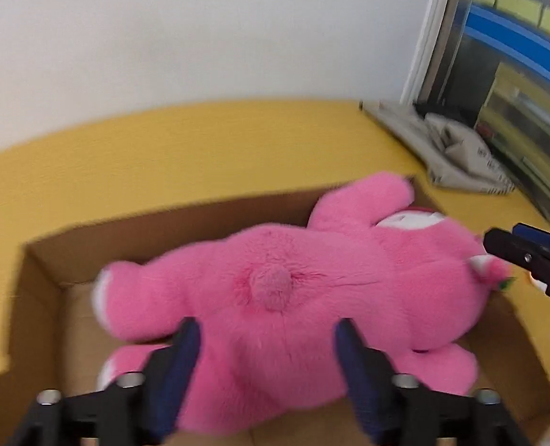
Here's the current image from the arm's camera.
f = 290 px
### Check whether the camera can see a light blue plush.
No.

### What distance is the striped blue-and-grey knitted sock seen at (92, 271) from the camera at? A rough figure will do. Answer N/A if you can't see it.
N/A

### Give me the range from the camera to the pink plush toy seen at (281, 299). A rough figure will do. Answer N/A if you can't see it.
From the viewpoint of this photo, the pink plush toy seen at (281, 299) is 16 centimeters away.

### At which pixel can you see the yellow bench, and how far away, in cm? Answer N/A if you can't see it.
(177, 147), 47 centimeters

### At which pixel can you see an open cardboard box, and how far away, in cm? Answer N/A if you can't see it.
(48, 280), 23 centimeters

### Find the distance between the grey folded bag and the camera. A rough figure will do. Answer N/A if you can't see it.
The picture puts the grey folded bag at a depth of 50 centimeters.

